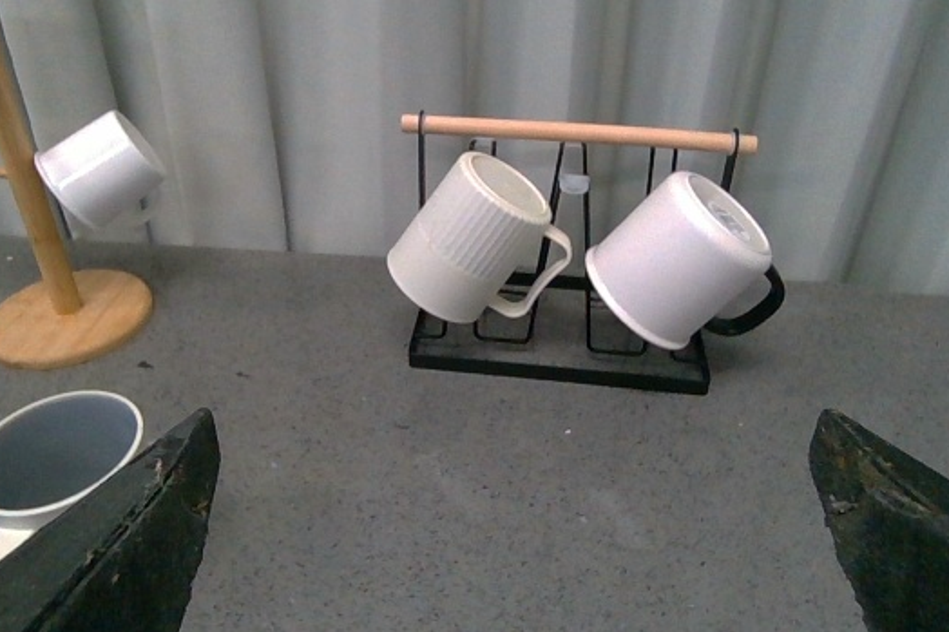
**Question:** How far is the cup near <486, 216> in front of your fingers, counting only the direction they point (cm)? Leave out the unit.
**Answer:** 34.3

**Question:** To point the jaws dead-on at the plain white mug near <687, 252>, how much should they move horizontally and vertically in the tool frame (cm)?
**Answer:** right: 14.4, down: 14.7

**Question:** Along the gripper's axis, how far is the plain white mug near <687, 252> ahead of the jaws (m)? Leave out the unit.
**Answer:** 0.316

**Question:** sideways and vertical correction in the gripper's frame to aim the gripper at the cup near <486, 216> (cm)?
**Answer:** right: 2.0, down: 13.6

